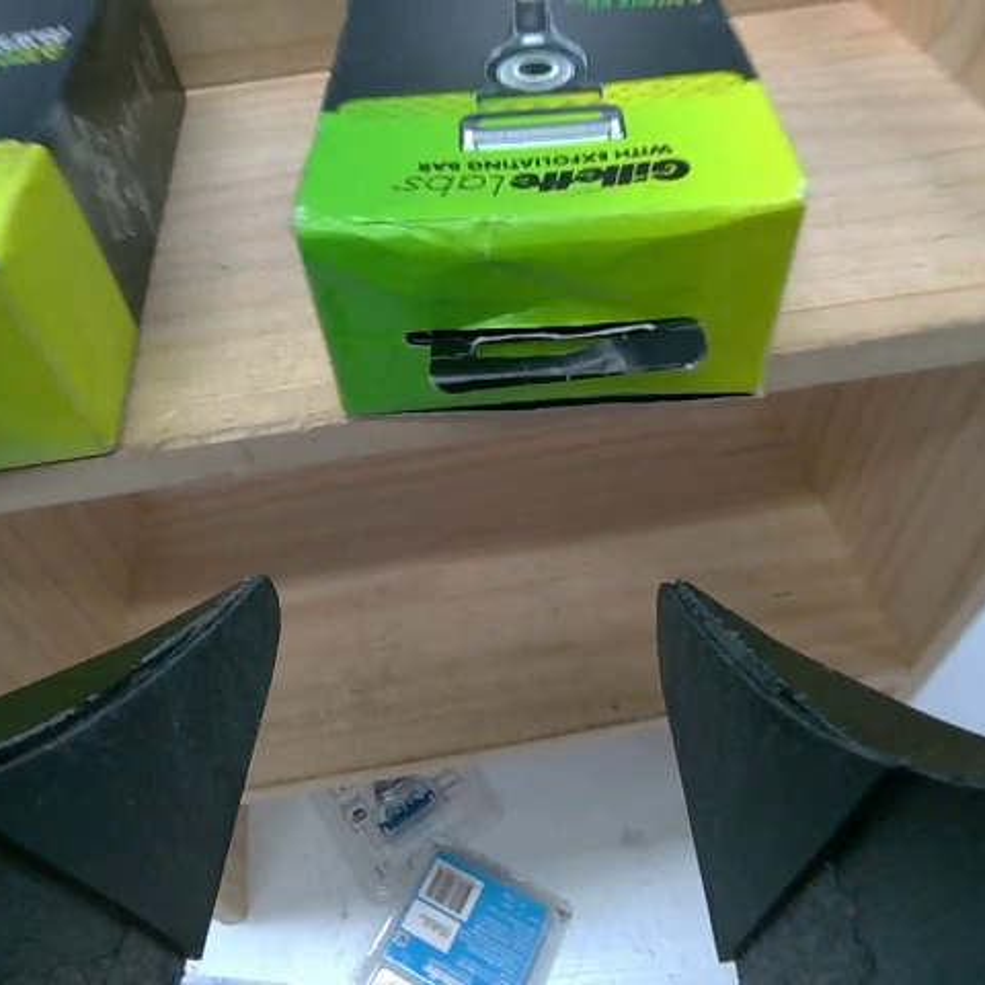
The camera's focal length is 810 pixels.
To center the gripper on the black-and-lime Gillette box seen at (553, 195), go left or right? Right
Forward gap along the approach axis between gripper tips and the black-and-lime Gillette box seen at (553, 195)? 60 mm
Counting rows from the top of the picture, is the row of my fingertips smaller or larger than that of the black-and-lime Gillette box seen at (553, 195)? Larger
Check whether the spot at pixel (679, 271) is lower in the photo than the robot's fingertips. No
